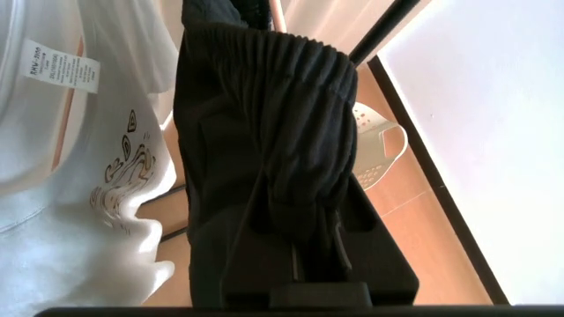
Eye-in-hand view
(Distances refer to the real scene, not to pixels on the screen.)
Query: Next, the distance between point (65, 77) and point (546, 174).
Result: Roughly 1.4 meters
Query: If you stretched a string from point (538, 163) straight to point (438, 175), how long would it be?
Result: Roughly 0.4 meters
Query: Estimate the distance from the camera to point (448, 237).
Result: Roughly 1.5 meters
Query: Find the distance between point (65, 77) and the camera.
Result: Roughly 0.2 meters
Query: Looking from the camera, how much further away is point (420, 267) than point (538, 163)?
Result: Roughly 0.3 meters
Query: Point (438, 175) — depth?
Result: Roughly 1.5 meters
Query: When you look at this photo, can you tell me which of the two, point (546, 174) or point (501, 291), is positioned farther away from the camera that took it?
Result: Point (501, 291)
